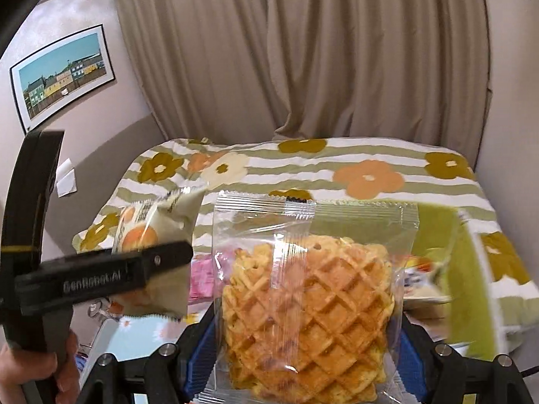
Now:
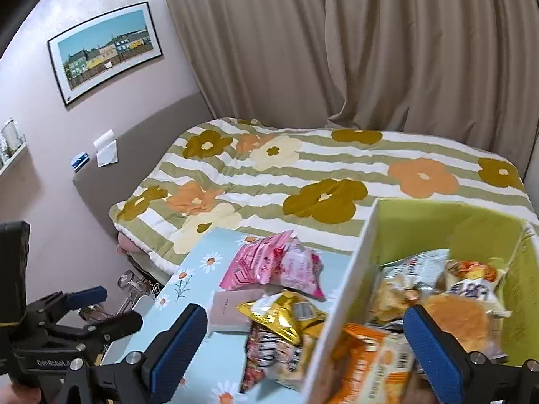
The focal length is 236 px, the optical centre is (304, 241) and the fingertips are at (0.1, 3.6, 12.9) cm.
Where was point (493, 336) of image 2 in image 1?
[438, 323]
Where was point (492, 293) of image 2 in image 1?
[428, 281]
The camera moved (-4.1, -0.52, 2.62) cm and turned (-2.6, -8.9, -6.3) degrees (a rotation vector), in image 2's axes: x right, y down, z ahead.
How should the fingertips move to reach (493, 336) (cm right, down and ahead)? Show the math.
Same point in image 1: (438, 323)
Lens distortion: too large to triangulate
Depth by eye: about 16.6 cm
Right of the camera: about 19.2 cm
Down from the camera: about 9.7 cm
From the fingertips = (right, down, depth) - fingertips = (19.2, 9.7, 16.6) - (0.1, 3.6, 12.9) = (19.1, 6.1, 3.7) cm
If I closed now, would that point be between the fingertips? no
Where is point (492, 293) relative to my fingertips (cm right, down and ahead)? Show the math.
Same point in image 1: (428, 281)
Lens distortion: too large to triangulate
Depth by eye: about 22.0 cm
Right of the camera: about 23.6 cm
Down from the camera: about 6.6 cm
From the fingertips = (right, down, depth) - fingertips = (23.6, 6.6, 22.0) - (0.1, 3.6, 12.9) = (23.5, 3.0, 9.1) cm
If I closed now, would that point be between the fingertips? no
